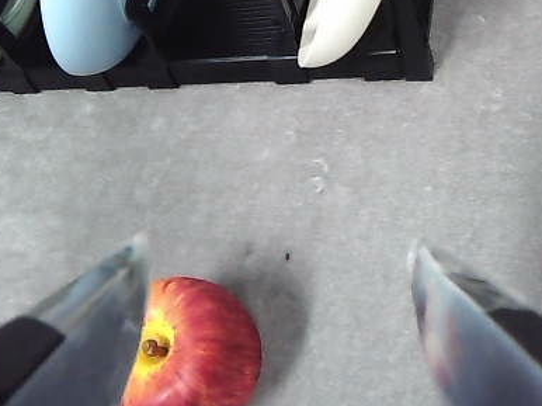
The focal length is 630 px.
(1) How far must the jaws travel forward to reach the level of the apple?
Solution: 0.102 m
(2) Which way and how far, horizontally and vertically, to line the fingers up with the apple?
Solution: left by 0.039 m, then down by 0.112 m
